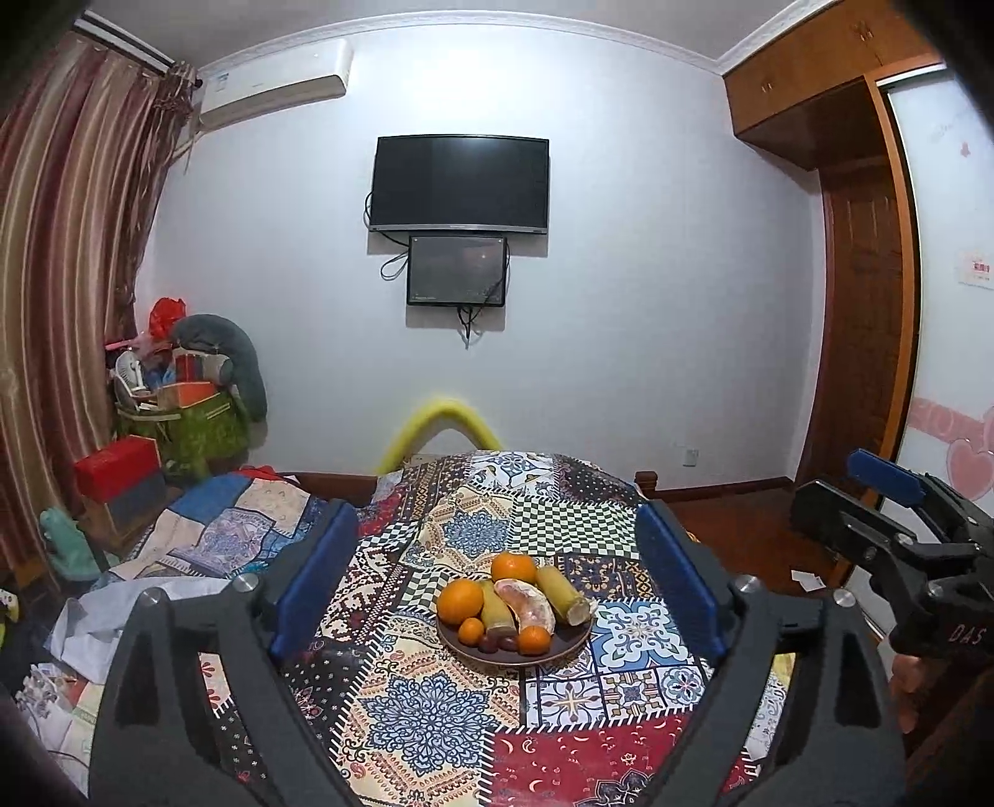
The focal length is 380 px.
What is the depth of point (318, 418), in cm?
161.3
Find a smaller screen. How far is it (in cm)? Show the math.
Pixel: (456, 270)
Endpoints: (407, 268), (504, 271)
Size in the image = sqrt((504 - 407)^2 + (271 - 268)^2) = 97 px
True size ≈ 38.6 cm
Depth = focal length * true size / size in the image = 380 * 38.6 / 97 = 151.2 cm
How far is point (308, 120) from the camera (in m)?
1.272
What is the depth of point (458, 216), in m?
1.389
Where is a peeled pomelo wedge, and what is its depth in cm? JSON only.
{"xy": [525, 612], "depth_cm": 41.9}
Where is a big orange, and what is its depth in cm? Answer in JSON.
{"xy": [460, 601], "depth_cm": 40.9}
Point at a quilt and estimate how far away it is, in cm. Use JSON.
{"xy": [422, 708], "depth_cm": 28.9}
